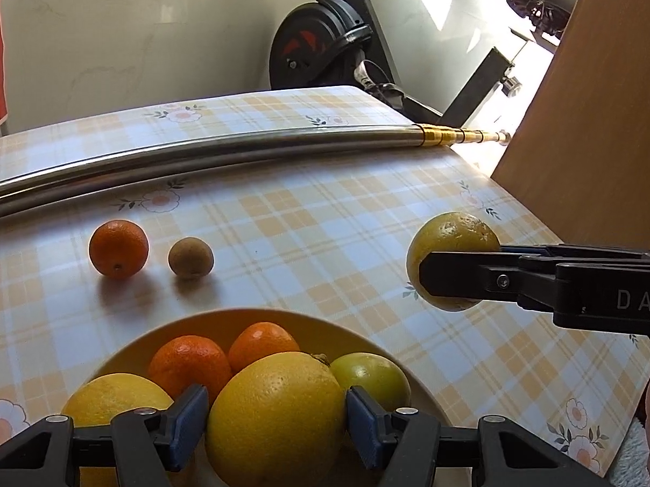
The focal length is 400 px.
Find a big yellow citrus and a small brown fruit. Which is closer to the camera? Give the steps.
Big yellow citrus: at (277, 424), depth ≈ 11.7 cm
Small brown fruit: at (191, 257), depth ≈ 24.4 cm
Compare the depths: 11.7 < 24.4
Answer: big yellow citrus
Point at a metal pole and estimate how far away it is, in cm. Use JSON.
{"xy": [175, 166], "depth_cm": 31.4}
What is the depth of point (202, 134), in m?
0.39
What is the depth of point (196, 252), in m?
0.24
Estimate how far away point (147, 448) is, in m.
0.08
